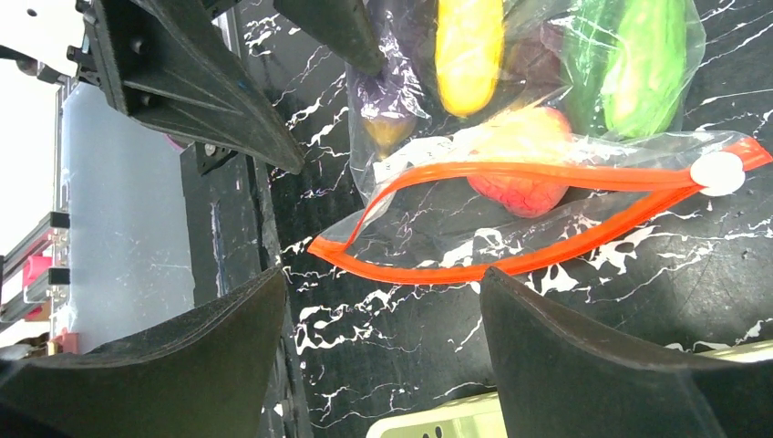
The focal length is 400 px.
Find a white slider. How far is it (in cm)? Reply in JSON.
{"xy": [717, 173], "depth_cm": 15.8}
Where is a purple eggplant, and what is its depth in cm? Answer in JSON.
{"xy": [385, 95], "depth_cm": 28.2}
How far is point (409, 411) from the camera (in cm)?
29.6
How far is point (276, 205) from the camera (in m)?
0.411
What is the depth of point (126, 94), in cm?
16.5
